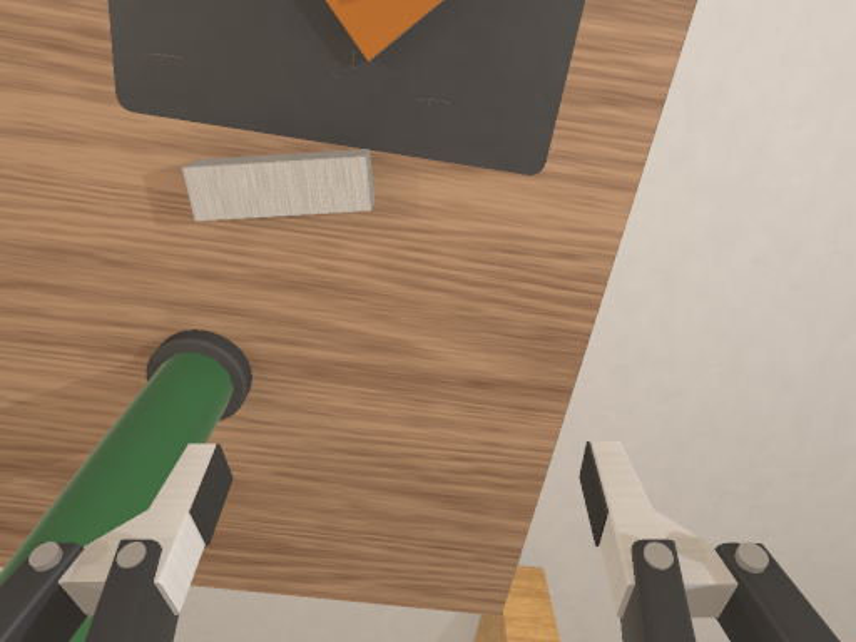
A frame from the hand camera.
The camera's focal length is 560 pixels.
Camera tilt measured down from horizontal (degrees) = 64
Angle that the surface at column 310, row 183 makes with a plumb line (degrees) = 90
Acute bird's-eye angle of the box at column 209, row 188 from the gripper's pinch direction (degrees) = 2
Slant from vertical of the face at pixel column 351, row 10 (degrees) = 90
